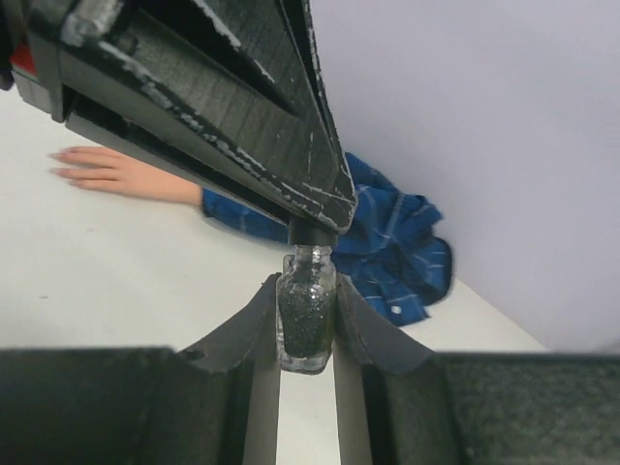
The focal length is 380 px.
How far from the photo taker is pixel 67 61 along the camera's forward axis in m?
0.07

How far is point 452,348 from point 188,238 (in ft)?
1.61

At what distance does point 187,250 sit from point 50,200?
185 mm

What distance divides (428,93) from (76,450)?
0.68 meters

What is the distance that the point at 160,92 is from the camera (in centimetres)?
7.6

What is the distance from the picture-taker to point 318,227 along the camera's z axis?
11.5 centimetres

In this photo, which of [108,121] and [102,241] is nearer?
[108,121]

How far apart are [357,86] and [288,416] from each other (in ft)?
1.77

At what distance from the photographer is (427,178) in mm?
707

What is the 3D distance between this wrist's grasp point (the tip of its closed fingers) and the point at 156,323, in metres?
0.38

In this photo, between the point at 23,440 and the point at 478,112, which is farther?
the point at 478,112

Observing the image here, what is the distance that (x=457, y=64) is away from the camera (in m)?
0.58

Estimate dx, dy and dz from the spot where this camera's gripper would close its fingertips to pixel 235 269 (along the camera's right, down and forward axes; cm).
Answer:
(-11.0, 3.1, 41.0)

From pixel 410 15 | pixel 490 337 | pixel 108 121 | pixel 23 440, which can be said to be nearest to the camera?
pixel 23 440

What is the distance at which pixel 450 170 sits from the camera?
0.68 m

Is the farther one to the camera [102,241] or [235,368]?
[102,241]

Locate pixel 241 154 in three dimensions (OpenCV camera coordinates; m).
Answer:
(-0.017, -0.020, 0.092)

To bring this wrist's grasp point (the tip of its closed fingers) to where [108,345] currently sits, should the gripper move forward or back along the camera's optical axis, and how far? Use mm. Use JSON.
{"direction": "forward", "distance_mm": 273}

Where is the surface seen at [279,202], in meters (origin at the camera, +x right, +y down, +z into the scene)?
(-0.009, -0.010, 0.109)

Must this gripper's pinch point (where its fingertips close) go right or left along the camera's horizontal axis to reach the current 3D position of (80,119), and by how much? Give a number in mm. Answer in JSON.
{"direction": "left", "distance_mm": 61}

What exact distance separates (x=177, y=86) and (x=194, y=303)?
457 millimetres

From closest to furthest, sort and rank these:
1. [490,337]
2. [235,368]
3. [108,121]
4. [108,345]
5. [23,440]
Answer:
[23,440]
[235,368]
[108,121]
[108,345]
[490,337]

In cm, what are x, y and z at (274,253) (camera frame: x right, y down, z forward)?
(-5.9, 2.6, 61.3)

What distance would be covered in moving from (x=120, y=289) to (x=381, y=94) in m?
0.51

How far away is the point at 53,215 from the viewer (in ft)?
1.58

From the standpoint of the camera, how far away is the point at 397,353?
7.4 cm

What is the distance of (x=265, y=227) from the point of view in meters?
0.59
